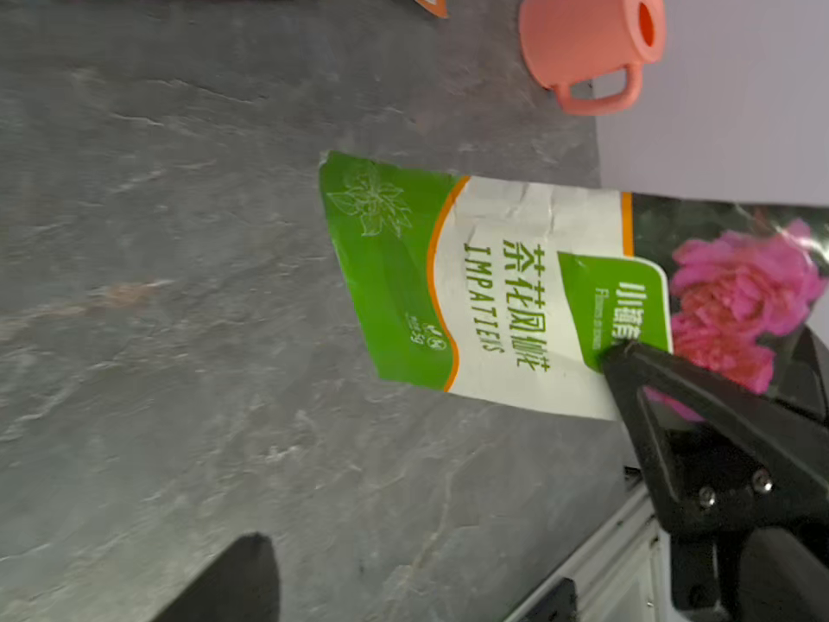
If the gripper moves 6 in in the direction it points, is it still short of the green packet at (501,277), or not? No
